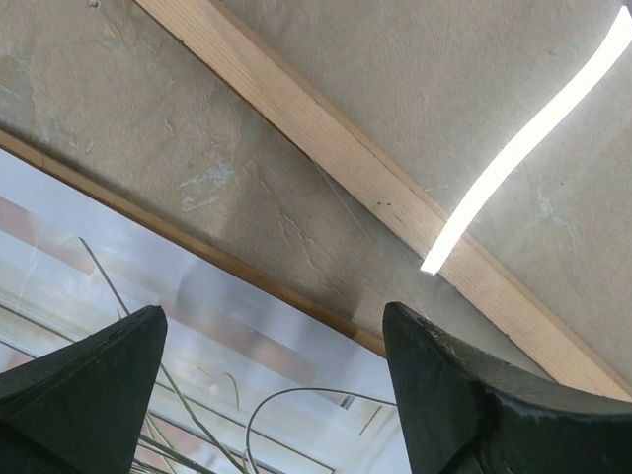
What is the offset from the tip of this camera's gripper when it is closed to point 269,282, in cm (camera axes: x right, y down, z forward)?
(-0.4, -0.9, 1.8)

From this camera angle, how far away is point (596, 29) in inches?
6.23

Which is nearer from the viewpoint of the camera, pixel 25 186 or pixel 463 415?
pixel 463 415

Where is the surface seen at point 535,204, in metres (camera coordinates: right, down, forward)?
(0.086, -0.013, 0.169)

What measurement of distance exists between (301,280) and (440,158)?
7.1 centimetres

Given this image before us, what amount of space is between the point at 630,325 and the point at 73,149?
233 millimetres

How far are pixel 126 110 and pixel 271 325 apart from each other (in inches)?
3.79

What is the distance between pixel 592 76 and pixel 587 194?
0.04m

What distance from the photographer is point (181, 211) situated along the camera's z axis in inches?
6.23

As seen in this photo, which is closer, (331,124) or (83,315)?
(331,124)

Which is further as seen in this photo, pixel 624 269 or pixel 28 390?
pixel 624 269

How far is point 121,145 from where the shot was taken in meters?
0.15

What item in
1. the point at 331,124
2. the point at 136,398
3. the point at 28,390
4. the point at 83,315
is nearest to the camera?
the point at 28,390

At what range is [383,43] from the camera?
153 mm

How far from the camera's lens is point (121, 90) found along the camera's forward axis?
0.15 meters

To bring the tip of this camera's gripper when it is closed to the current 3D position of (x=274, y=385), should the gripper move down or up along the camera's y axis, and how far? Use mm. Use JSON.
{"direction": "down", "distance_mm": 34}

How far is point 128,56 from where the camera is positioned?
0.479 feet

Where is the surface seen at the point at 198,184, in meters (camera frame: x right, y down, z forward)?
(-0.044, -0.020, 0.156)

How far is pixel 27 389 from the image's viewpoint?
0.237 feet

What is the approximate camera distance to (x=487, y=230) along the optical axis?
17.0 centimetres

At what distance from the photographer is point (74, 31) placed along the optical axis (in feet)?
0.47

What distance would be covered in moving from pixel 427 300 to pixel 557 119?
8.4 centimetres

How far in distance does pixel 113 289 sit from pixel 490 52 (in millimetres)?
165

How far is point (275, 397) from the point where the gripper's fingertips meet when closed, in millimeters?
46

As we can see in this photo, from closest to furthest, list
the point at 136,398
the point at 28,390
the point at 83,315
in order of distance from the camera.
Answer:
the point at 28,390 → the point at 136,398 → the point at 83,315

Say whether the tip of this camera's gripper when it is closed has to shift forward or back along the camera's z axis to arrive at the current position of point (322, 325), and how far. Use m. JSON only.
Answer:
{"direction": "forward", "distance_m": 0.020}

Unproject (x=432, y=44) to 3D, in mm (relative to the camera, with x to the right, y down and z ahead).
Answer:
(41, -69, 154)
